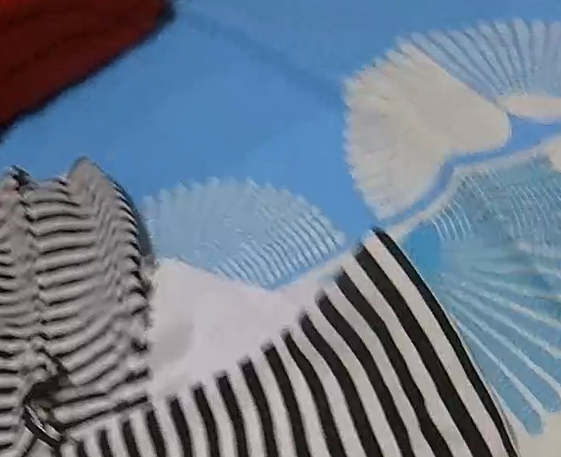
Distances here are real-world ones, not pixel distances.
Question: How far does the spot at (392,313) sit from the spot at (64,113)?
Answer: About 49.2 cm

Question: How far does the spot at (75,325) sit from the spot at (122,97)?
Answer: About 31.1 cm

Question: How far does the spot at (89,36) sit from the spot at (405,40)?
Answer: About 38.2 cm

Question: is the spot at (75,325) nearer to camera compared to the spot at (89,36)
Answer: Yep

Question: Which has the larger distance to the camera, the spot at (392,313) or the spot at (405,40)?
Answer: The spot at (405,40)

